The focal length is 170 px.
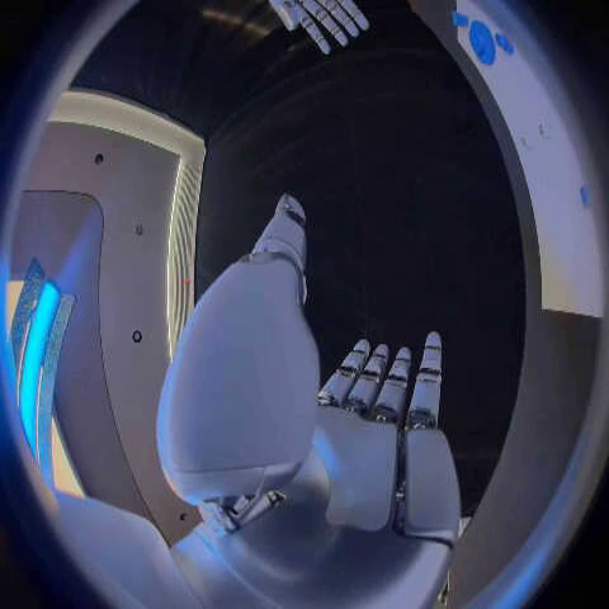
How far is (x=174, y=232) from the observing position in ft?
3.812

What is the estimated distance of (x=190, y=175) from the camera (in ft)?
3.855

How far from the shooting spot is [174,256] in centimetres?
117.1

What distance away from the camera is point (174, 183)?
1.134 metres

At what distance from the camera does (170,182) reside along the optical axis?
110.2 cm

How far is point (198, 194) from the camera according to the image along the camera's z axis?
121.5cm
